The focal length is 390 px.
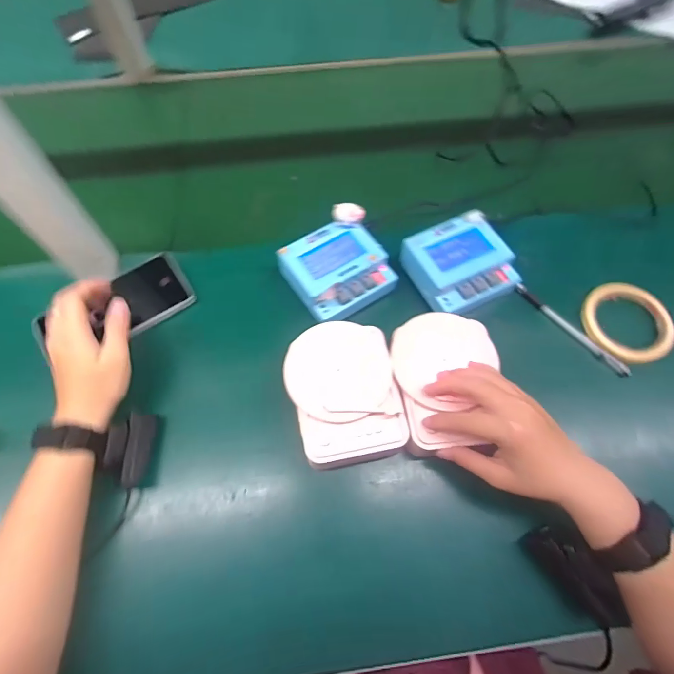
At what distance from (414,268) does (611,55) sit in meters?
0.662

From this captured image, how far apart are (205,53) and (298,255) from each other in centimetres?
63.7

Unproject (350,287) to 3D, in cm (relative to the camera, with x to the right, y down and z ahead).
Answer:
(1.6, -5.5, 43.0)

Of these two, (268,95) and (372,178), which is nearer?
(372,178)

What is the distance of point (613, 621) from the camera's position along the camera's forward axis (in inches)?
12.12

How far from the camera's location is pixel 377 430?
35.6 cm

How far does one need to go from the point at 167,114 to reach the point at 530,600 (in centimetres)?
98.1

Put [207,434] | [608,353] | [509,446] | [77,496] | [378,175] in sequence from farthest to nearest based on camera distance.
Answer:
[378,175]
[207,434]
[608,353]
[77,496]
[509,446]

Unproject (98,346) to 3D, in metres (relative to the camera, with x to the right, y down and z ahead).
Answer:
(-0.221, 0.009, 0.356)

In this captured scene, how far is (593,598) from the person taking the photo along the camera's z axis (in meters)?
0.305

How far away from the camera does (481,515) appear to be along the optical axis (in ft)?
1.289

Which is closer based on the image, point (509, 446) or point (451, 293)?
point (509, 446)

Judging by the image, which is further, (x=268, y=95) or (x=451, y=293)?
(x=268, y=95)

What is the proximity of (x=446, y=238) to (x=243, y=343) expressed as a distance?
28.8 cm

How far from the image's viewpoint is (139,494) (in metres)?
0.383

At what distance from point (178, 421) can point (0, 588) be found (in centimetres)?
22.1

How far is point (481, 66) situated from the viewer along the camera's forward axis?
2.073 feet

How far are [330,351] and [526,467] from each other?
195 millimetres

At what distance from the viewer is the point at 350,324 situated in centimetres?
39.5

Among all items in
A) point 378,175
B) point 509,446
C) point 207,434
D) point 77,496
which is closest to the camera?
point 509,446

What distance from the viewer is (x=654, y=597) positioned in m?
0.316

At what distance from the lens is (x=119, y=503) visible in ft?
1.158

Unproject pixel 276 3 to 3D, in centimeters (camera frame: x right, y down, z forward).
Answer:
(-11.8, -65.2, 75.4)
